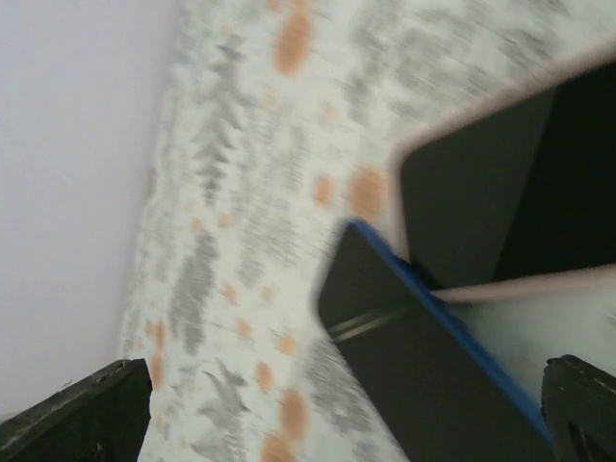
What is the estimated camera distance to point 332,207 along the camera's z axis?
24.9cm

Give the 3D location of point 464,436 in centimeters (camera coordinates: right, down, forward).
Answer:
(6.0, 7.9, 15.5)

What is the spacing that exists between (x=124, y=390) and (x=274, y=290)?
0.204m

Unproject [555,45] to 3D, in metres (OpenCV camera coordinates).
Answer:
(0.095, -0.071, 0.152)

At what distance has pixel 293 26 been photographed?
0.983ft

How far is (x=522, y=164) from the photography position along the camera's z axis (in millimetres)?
148

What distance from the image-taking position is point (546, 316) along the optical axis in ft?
0.484

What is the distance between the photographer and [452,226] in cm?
16.9

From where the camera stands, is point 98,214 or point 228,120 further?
point 98,214

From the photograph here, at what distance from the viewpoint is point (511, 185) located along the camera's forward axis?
151mm

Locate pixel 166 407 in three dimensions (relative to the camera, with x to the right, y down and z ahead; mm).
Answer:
(-142, 179, 432)

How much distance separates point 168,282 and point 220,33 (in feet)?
0.841

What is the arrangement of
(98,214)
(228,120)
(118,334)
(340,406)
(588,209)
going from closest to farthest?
1. (588,209)
2. (340,406)
3. (228,120)
4. (98,214)
5. (118,334)

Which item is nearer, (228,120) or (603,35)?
(603,35)

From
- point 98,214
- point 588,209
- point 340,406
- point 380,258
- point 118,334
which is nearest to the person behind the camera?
point 588,209

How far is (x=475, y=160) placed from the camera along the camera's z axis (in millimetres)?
163

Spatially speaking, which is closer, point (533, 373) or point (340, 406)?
point (533, 373)

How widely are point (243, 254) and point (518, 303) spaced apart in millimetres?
218

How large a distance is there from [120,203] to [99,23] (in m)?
0.207

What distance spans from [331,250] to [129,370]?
0.473 feet

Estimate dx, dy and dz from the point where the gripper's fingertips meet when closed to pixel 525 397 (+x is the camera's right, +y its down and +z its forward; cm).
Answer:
(6.6, 2.3, 4.3)

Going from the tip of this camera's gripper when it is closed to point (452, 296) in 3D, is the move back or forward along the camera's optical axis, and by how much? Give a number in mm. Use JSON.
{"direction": "forward", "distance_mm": 72}

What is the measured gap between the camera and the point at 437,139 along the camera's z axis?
180 millimetres

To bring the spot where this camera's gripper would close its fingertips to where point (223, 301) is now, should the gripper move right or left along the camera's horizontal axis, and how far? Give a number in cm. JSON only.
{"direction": "left", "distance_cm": 7.7}

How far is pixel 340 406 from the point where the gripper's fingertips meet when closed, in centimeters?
15.0

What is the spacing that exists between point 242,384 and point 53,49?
398 mm

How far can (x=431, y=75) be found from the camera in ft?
0.649
